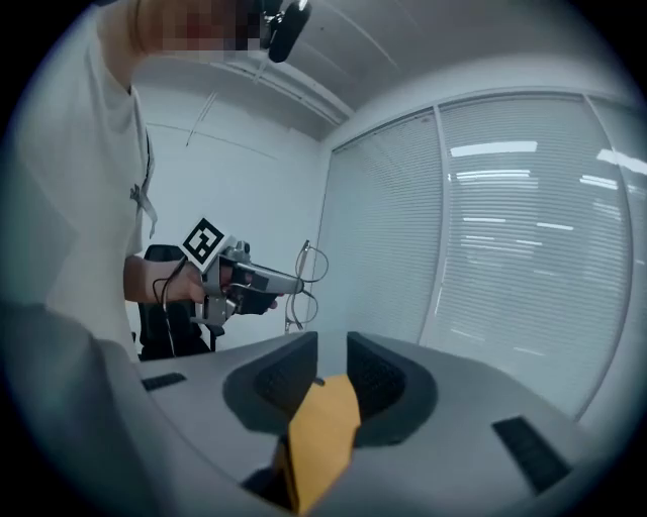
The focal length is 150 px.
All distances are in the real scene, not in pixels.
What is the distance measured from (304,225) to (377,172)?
906 millimetres

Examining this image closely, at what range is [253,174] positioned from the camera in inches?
49.12

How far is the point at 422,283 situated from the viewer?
753 mm

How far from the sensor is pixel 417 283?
2.540 feet

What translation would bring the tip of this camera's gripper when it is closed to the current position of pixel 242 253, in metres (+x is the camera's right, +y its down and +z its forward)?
(-0.130, -0.058, 0.123)

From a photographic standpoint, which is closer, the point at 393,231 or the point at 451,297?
the point at 451,297

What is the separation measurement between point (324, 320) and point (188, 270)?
1.290 meters

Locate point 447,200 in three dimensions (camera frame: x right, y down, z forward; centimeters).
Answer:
(64.0, -30.0, 65.8)

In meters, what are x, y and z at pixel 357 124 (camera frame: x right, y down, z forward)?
(0.298, -1.285, 1.191)

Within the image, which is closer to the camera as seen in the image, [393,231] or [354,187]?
[393,231]

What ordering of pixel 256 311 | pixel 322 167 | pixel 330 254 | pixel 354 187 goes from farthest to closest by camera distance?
pixel 322 167, pixel 330 254, pixel 354 187, pixel 256 311

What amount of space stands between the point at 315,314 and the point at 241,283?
4.291ft

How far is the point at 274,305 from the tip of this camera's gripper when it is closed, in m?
0.178

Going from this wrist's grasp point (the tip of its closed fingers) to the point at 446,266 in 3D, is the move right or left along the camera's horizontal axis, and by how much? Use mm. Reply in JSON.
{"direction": "right", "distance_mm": 617}

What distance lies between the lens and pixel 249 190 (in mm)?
1245

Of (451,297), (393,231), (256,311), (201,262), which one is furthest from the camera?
(393,231)

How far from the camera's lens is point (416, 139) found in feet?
2.571

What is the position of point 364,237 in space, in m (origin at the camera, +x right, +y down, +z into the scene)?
(0.273, -0.138, 1.077)

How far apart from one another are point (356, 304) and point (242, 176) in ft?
4.820

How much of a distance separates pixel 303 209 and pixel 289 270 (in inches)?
26.19

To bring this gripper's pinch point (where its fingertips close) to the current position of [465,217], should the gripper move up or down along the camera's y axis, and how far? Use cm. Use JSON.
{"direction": "up", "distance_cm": 25.0}

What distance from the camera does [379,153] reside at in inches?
39.71

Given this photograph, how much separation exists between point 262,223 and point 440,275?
1421 mm

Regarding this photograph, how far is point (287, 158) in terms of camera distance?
1434 mm

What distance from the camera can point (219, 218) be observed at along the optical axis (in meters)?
1.120

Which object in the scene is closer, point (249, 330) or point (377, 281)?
point (377, 281)

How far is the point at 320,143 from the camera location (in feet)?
5.292
